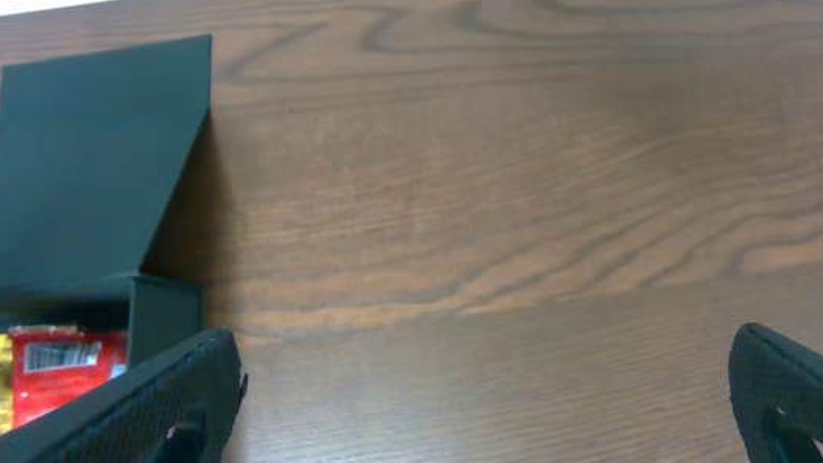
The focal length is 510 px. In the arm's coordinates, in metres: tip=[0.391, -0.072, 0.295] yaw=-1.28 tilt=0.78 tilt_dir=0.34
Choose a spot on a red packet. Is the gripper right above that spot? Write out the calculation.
Red packet: pixel (67, 359)
Where the gripper would land: (496, 366)
Error right in the picture ≈ -0.300 m
Error up in the picture ≈ 0.001 m
Picture right, in the arm's axes = (cos(yaw), sin(yaw)) = (cos(-1.28), sin(-1.28)) = (0.287, -0.958)
Picture up, in the arm's axes = (-sin(yaw), cos(yaw)) = (0.958, 0.287)
Move = error right · picture right + error up · picture up = -0.300 · (0.287, -0.958) + 0.001 · (0.958, 0.287) = (-0.085, 0.288) m
Target = tip + move = (0.391, -0.072) + (-0.085, 0.288) = (0.306, 0.216) m
Distance to move = √((-0.085)² + 0.288²) = 0.300 m
Lined up (within 0.02 m)? 0.300 ≥ 0.02, so no
